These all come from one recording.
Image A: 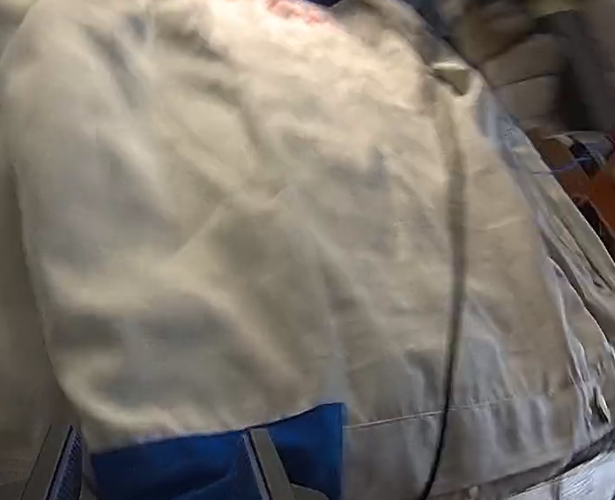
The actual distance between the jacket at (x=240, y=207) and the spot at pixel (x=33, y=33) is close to 16.6 cm.
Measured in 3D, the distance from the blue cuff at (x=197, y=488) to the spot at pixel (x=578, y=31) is 29.3 cm.
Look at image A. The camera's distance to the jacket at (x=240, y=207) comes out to 29.8 cm.
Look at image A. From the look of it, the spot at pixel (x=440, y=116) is 56.6 cm from the camera.
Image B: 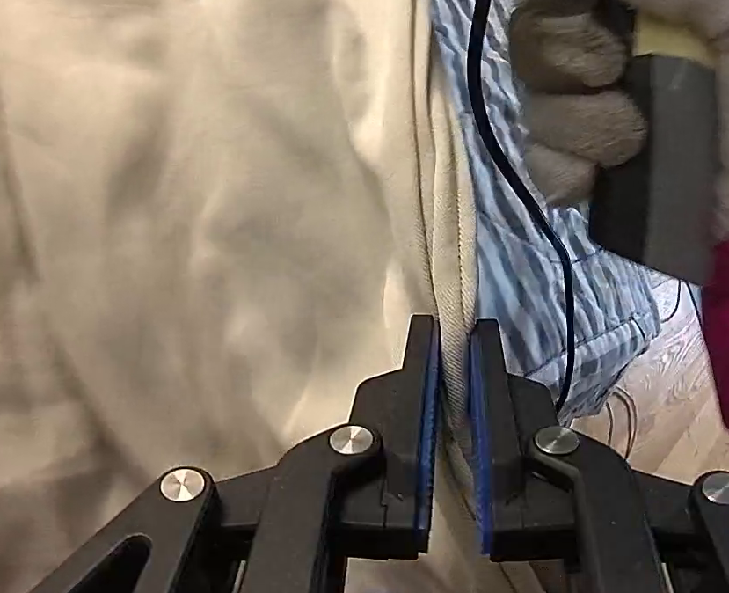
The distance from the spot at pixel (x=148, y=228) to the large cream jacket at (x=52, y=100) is 6.0 cm.
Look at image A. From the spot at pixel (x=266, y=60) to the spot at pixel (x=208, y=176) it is 19.1 cm.
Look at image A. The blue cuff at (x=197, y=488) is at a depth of 16.8 cm.
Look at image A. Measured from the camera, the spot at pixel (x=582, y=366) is 41.9 cm away.
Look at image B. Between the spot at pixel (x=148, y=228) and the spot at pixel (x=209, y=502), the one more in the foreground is the spot at pixel (x=209, y=502).
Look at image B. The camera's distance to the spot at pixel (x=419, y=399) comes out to 9.4 cm.
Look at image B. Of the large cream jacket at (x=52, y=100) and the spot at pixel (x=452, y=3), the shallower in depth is the large cream jacket at (x=52, y=100).
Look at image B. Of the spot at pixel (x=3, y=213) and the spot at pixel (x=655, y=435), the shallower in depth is the spot at pixel (x=3, y=213).
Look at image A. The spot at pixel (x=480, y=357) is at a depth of 33.8 cm.
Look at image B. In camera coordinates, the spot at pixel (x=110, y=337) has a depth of 16.6 cm.
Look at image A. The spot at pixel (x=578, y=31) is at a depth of 26.1 cm.
